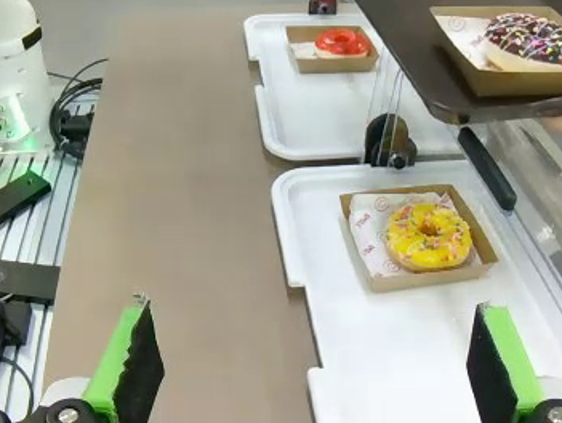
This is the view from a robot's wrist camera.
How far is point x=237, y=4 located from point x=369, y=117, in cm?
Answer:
266.7
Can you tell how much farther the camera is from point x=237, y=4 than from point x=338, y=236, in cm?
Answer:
259.1
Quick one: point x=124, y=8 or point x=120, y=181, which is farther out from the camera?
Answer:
point x=124, y=8
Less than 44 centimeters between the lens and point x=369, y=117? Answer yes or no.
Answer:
No.
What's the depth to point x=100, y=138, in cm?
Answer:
78.6
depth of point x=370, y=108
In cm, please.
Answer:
84.6
